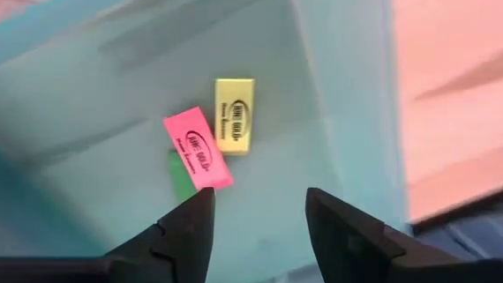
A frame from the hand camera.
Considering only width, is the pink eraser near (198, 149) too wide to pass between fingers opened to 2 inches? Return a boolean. False
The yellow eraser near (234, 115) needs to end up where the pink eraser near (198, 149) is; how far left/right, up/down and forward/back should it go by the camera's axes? 0.8 inches to the left, 0.8 inches down and 0.2 inches forward.
